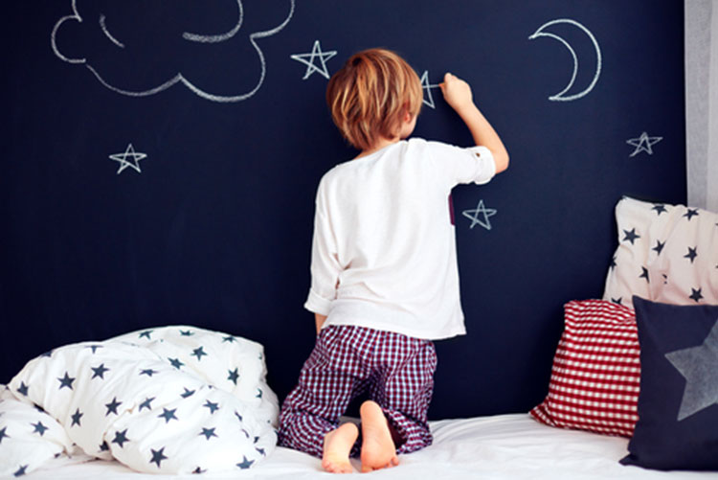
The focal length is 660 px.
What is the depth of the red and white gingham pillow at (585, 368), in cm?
155.8
